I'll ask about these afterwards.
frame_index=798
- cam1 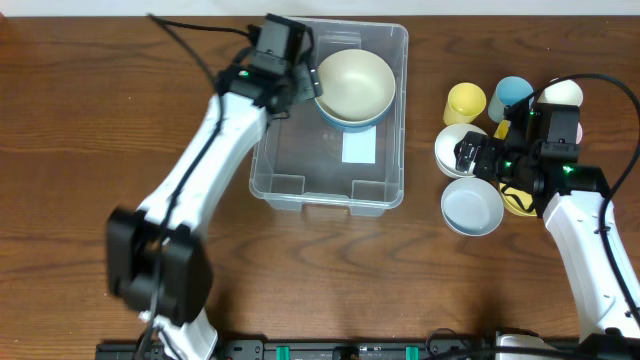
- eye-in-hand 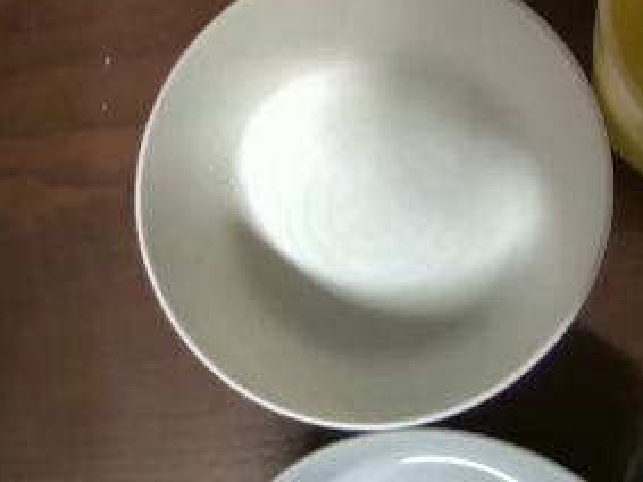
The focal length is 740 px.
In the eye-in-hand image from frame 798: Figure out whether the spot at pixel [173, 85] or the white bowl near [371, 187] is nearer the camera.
the spot at pixel [173, 85]

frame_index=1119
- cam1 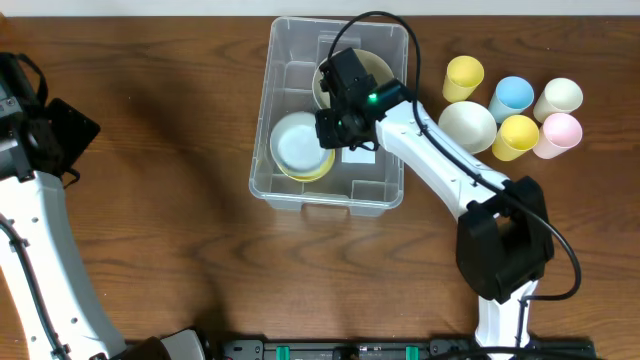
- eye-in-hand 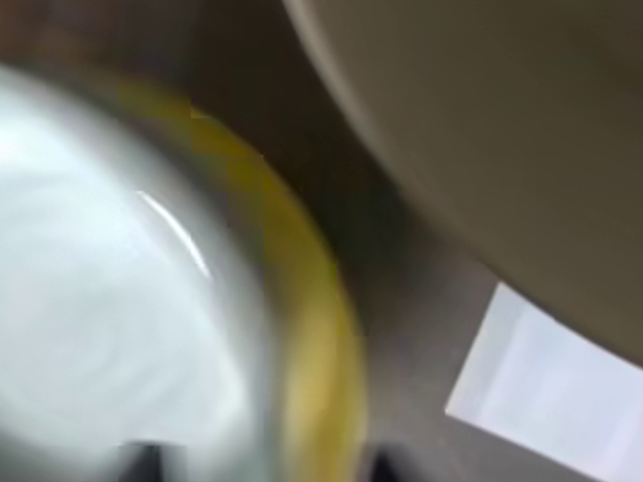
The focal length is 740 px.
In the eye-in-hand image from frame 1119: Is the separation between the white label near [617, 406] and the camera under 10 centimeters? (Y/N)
N

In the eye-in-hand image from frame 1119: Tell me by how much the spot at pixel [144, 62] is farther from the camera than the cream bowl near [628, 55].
~2.6 centimeters

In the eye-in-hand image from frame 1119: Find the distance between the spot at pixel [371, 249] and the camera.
~19.0 centimeters

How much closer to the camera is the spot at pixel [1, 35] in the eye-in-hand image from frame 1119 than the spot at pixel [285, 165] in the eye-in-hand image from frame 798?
3.3 centimeters

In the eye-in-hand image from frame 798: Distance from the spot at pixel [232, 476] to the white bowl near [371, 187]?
~10.2 centimeters

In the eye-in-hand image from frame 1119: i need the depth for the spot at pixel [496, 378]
~18.9 centimeters

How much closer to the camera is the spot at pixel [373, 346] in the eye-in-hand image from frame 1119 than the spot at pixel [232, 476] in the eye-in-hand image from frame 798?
4.4 centimeters

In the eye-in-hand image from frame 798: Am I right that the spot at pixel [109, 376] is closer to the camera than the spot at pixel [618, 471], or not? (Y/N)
N

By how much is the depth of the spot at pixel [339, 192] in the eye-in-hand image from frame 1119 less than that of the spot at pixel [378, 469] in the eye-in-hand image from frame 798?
2.9 centimeters

